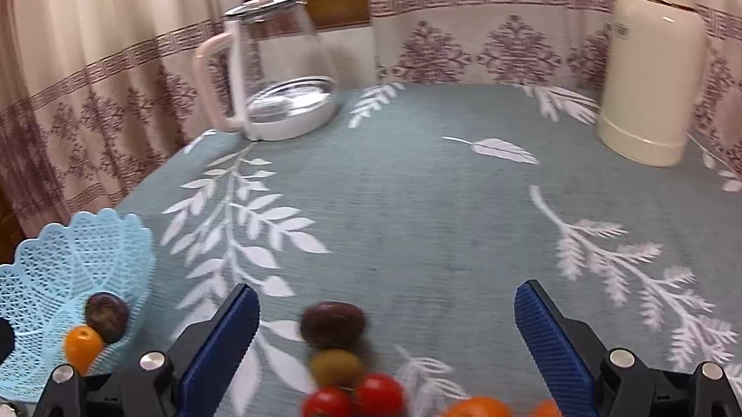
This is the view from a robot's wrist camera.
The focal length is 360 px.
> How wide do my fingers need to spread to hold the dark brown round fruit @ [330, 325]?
Roughly 3.9 centimetres.
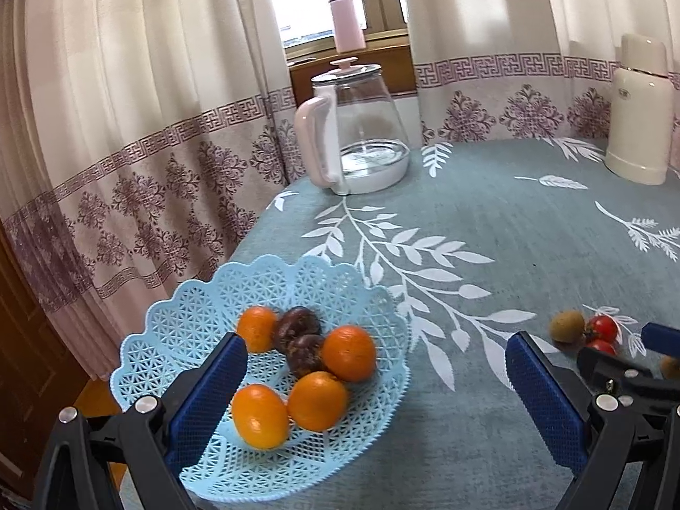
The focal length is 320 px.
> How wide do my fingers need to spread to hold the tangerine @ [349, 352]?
Roughly 3.6 centimetres.
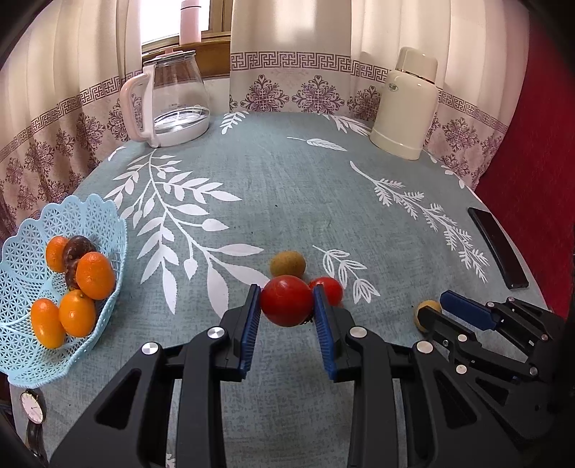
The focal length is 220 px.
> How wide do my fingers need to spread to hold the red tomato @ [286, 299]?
Roughly 2.8 centimetres.
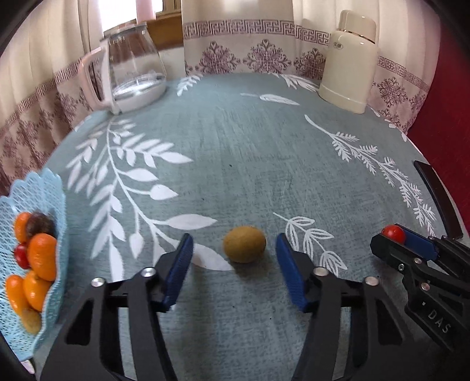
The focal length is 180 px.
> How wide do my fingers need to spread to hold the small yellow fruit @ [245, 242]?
Roughly 2.8 centimetres.
